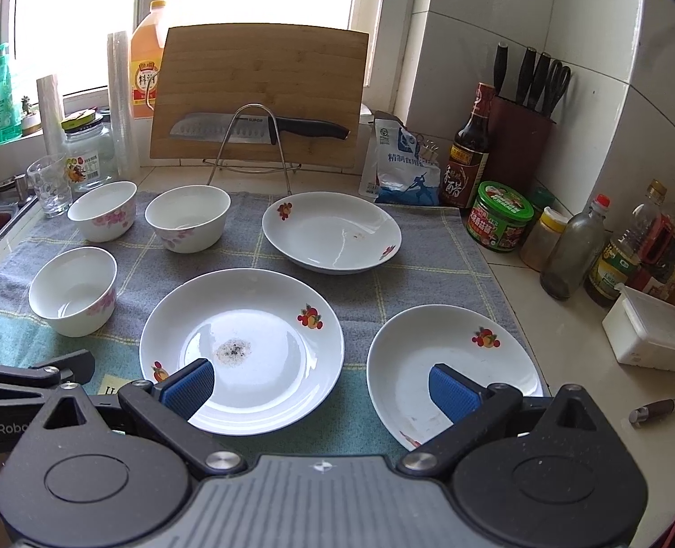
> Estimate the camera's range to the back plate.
0.462 m
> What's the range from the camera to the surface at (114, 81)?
0.412 m
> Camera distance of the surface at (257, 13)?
0.538 m
